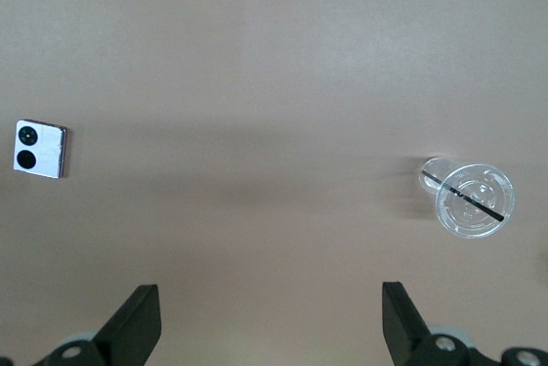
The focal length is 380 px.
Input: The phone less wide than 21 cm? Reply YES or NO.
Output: YES
